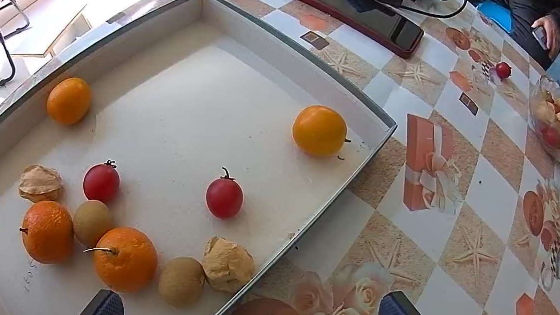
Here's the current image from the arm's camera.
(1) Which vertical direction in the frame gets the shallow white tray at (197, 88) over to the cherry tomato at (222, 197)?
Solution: down
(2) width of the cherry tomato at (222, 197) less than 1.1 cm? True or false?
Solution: false
